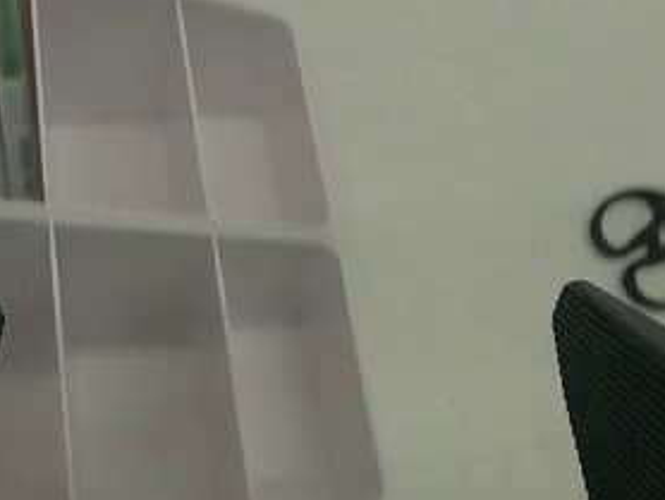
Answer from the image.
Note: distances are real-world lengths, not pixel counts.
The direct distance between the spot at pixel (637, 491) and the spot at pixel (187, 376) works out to 27.0 centimeters.
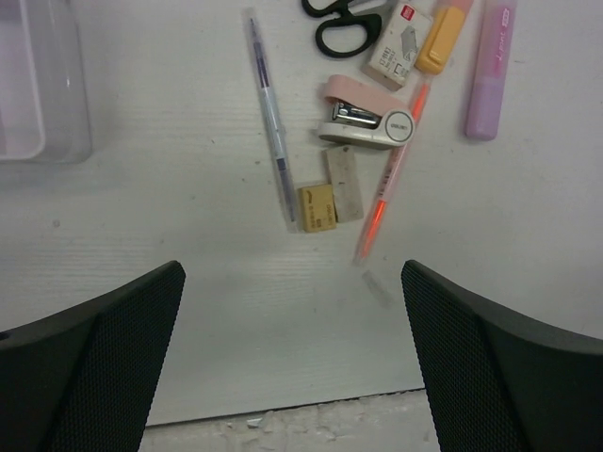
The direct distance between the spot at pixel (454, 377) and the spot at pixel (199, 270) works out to 19.4 centimeters.
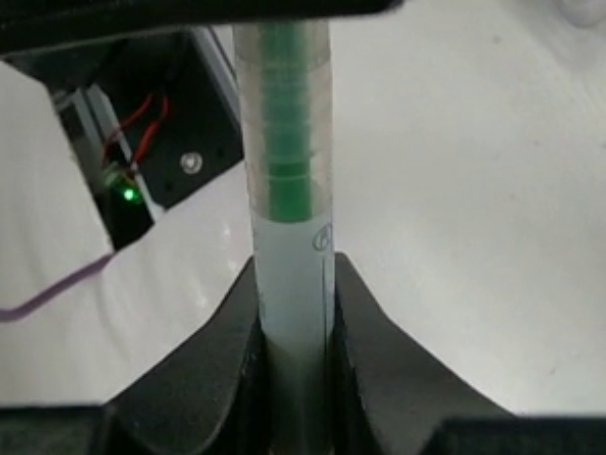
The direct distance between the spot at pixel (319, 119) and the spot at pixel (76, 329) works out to 47.0 centimeters.
